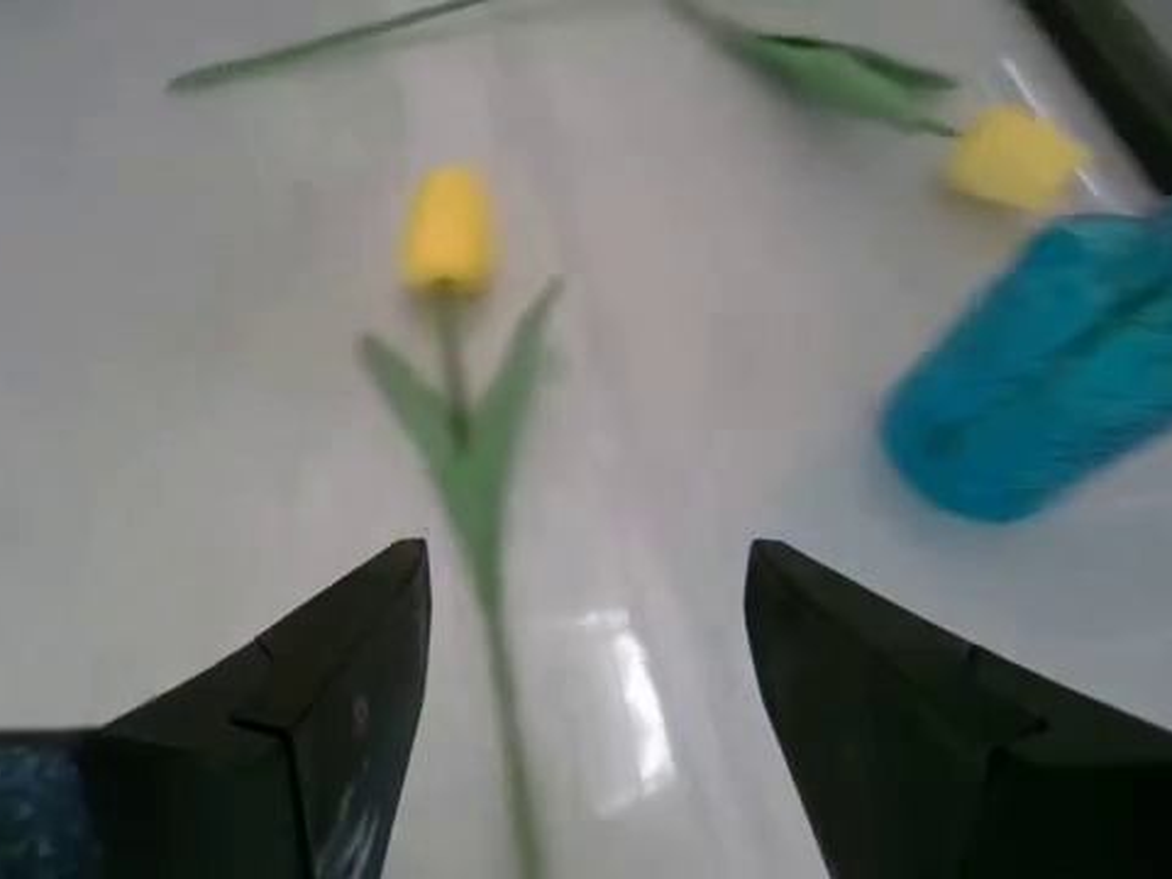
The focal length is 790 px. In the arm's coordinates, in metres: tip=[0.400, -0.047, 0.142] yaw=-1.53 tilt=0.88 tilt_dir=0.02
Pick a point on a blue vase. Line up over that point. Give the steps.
Blue vase: pixel (1107, 340)
Where the gripper would land: (545, 741)
Offset right in the picture ≈ 0.137 m
Offset up in the picture ≈ 0.080 m
Picture right, in the arm's axes = (cos(yaw), sin(yaw)) = (cos(-1.53), sin(-1.53)) = (0.041, -0.999)
Picture up, in the arm's axes = (-sin(yaw), cos(yaw)) = (0.999, 0.041)
Move = offset right × picture right + offset up × picture up = 0.137 × (0.041, -0.999) + 0.080 × (0.999, 0.041) = (0.086, -0.134) m
New position = tip + move = (0.400, -0.047) + (0.086, -0.134) = (0.486, -0.181) m
Distance to move = √(0.086² + (-0.134)²) = 0.159 m
Lined up before the move (within 0.02 m)? 0.159 ≥ 0.02, so no
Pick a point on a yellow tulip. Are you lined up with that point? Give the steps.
Yellow tulip: pixel (445, 255)
Where the gripper would land: (545, 741)
Offset right in the picture ≈ -0.035 m
Offset up in the picture ≈ 0.155 m
Picture right, in the arm's axes = (cos(yaw), sin(yaw)) = (cos(-1.53), sin(-1.53)) = (0.041, -0.999)
Picture up, in the arm's axes = (-sin(yaw), cos(yaw)) = (0.999, 0.041)
Move = offset right × picture right + offset up × picture up = -0.035 × (0.041, -0.999) + 0.155 × (0.999, 0.041) = (0.153, 0.041) m
New position = tip + move = (0.400, -0.047) + (0.153, 0.041) = (0.553, -0.006) m
Distance to move = √(0.153² + 0.041²) = 0.158 m
Lined up (within 0.02 m)? 0.158 ≥ 0.02, so no
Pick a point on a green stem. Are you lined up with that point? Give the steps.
Green stem: pixel (240, 69)
Where the gripper would land: (545, 741)
Offset right in the picture ≈ -0.134 m
Offset up in the picture ≈ 0.282 m
Picture right, in the arm's axes = (cos(yaw), sin(yaw)) = (cos(-1.53), sin(-1.53)) = (0.041, -0.999)
Picture up, in the arm's axes = (-sin(yaw), cos(yaw)) = (0.999, 0.041)
Move = offset right × picture right + offset up × picture up = -0.134 × (0.041, -0.999) + 0.282 × (0.999, 0.041) = (0.276, 0.145) m
New position = tip + move = (0.400, -0.047) + (0.276, 0.145) = (0.676, 0.098) m
Distance to move = √(0.276² + 0.145²) = 0.312 m
Lined up (within 0.02 m)? 0.312 ≥ 0.02, so no
